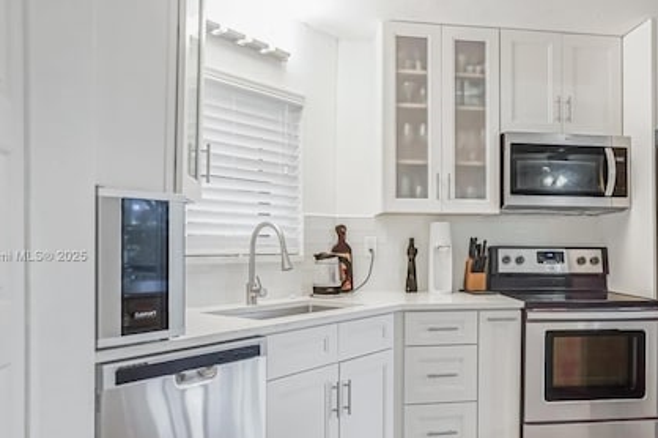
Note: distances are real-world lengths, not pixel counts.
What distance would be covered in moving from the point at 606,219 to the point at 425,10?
67.6 inches

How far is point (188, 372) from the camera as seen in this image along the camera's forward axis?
164 centimetres

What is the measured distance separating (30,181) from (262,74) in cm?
173

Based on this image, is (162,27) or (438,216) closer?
(162,27)

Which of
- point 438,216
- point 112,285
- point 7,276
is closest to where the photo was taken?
point 7,276

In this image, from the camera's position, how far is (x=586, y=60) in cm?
306

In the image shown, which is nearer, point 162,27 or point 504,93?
point 162,27

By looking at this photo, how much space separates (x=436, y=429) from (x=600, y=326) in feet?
3.31

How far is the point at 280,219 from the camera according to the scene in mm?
2994

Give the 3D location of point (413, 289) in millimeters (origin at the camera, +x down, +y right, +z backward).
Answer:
(431, 521, -3185)

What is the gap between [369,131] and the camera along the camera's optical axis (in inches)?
128

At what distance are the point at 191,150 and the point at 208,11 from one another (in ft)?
2.99

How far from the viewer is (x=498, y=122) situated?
9.93ft

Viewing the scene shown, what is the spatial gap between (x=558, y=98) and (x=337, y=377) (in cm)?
208

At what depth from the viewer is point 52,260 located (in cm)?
138

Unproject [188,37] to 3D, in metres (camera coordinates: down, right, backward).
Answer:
(-0.60, -0.46, -1.89)

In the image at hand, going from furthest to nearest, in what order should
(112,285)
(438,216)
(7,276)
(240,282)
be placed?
1. (438,216)
2. (240,282)
3. (112,285)
4. (7,276)

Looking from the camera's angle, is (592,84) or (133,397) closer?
(133,397)

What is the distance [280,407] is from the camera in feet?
6.43

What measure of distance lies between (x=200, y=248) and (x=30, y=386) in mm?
1298

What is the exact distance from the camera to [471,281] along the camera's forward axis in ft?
10.2

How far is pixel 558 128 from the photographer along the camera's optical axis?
303 cm

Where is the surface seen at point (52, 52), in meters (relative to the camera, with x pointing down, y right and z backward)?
(-0.39, -0.65, -1.39)
